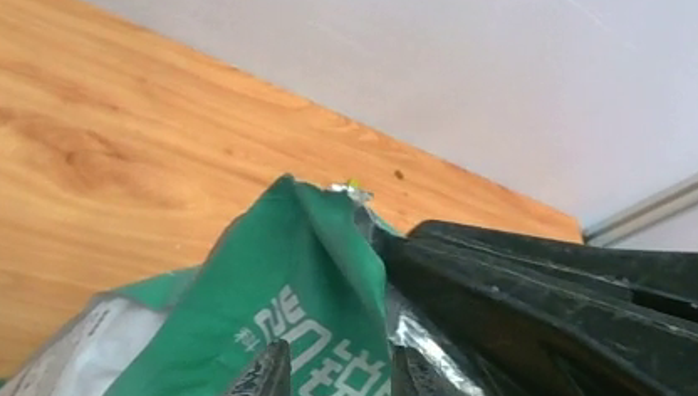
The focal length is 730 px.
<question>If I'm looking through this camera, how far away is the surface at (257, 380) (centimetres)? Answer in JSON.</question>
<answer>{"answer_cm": 11.7}</answer>
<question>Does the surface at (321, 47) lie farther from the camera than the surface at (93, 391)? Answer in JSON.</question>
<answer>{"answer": true}</answer>
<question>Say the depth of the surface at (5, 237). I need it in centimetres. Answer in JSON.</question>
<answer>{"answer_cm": 47.2}</answer>
